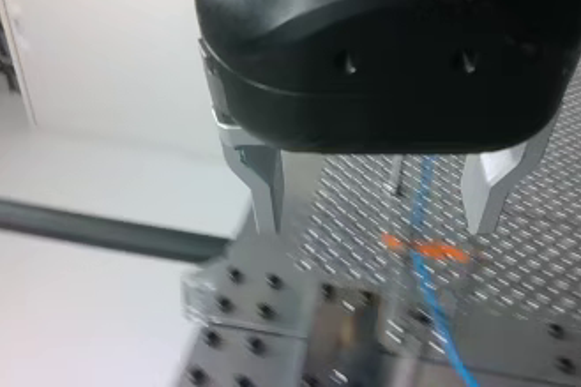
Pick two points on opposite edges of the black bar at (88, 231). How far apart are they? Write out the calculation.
True size ≈ 2.7 cm
Edges: (86, 245), (91, 215)
Size in pixels = √((91 - 86)² + (245 - 215)²) = 30 px
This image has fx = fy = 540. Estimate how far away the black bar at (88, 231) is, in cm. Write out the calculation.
Depth = focal length · true size / size in pixels = 540 · 2.7 / 30 = 48.6 cm
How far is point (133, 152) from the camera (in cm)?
173.2
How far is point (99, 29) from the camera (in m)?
1.522
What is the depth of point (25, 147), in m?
1.690
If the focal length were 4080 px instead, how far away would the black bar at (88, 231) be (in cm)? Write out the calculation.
Depth = focal length · true size / size in pixels = 4080 · 2.7 / 30 = 367.2 cm
